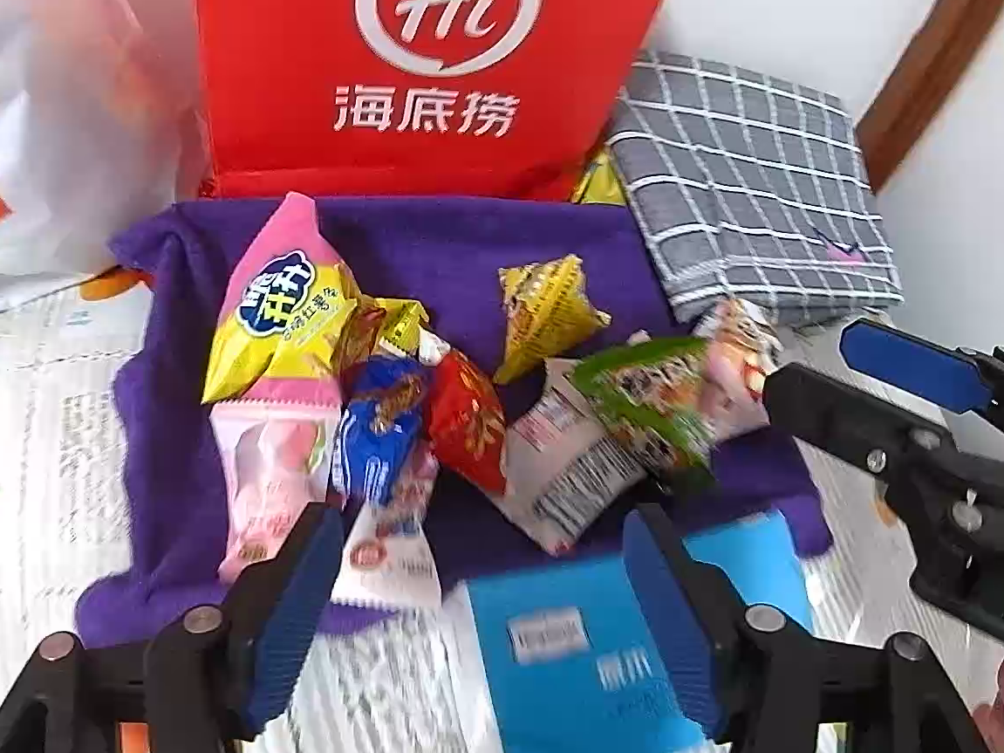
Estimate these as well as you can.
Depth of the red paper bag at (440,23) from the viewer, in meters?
I'd estimate 0.206 m.
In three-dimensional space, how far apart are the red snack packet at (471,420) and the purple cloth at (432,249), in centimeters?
Roughly 13.0 cm in a straight line.
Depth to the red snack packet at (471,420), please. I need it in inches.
I'd say 8.5 in.
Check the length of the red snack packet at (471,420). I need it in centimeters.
5.2 cm or so.
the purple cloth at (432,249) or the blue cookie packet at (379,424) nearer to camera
The blue cookie packet is in front.
